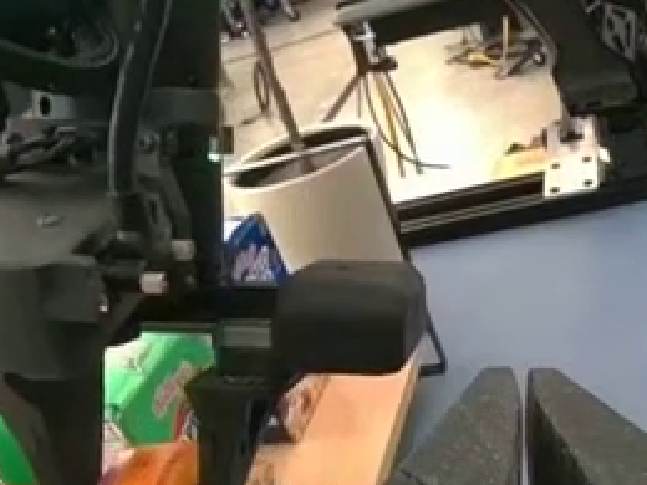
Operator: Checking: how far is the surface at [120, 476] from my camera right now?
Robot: approx. 292 millimetres
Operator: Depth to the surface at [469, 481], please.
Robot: approx. 70 millimetres
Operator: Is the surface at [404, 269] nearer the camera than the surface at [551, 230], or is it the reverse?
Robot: the surface at [404, 269]
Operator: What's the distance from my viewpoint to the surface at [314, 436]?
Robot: approx. 481 millimetres
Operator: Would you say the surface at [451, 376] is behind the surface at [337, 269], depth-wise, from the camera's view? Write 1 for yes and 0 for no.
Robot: 1
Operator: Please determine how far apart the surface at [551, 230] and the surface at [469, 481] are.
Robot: approx. 641 millimetres
